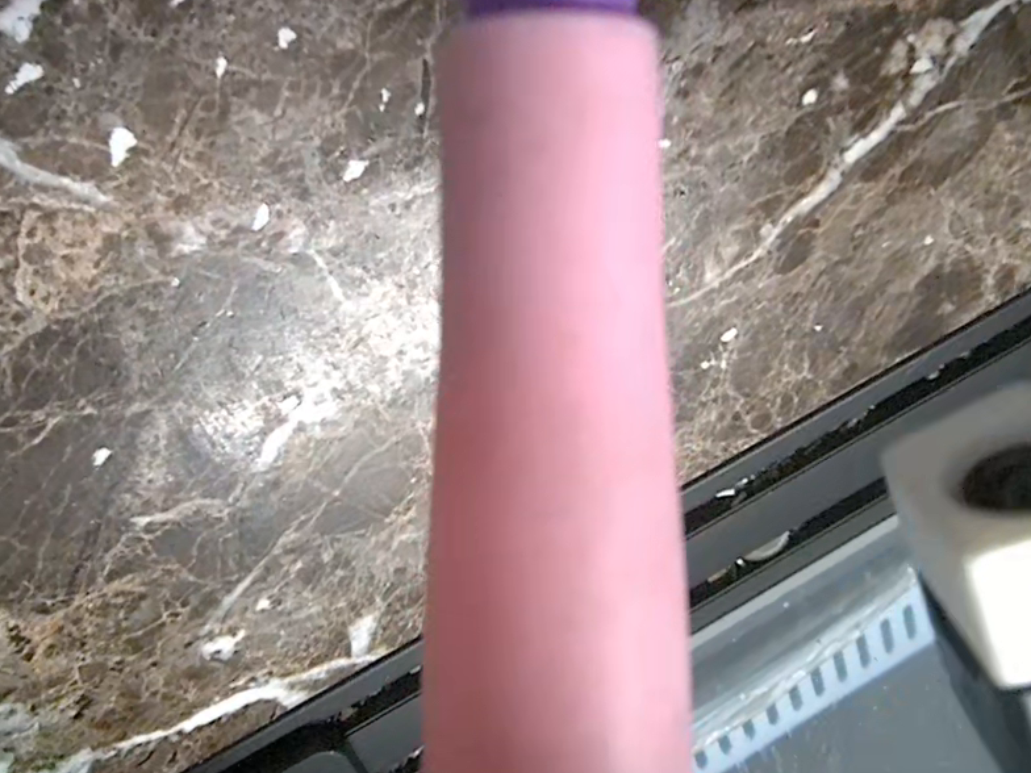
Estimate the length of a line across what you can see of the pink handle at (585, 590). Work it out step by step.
Real size ≈ 2.1 cm
Edges: (429, 590), (684, 590)
Size in pixels = 684 − 429 = 255 px
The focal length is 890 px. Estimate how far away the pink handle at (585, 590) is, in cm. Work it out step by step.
Depth = focal length × real size ÷ size in pixels = 890 × 2.1 ÷ 255 = 7.3 cm
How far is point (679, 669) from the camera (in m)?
0.074
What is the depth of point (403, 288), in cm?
24.3
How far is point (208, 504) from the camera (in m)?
0.246
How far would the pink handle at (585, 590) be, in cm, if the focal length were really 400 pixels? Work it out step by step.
Depth = focal length × real size ÷ size in pixels = 400 × 2.1 ÷ 255 = 3.3 cm
